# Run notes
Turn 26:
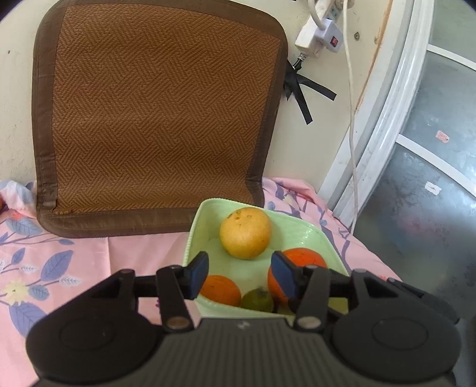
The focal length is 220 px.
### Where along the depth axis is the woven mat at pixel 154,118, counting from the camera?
268 mm

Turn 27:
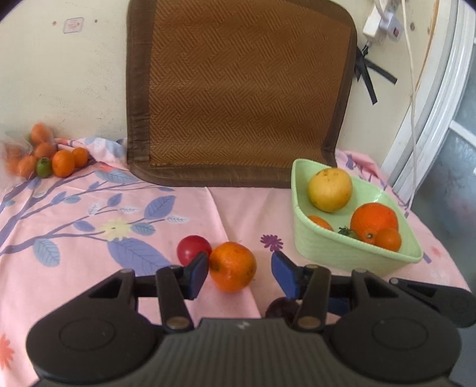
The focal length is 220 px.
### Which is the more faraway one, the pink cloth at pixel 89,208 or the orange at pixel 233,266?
the pink cloth

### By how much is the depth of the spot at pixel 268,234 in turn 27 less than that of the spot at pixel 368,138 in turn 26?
252 mm

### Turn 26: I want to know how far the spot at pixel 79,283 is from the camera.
160 mm

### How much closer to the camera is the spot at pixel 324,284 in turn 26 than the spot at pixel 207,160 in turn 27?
242 mm

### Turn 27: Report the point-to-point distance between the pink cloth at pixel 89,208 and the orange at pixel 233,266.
174 mm

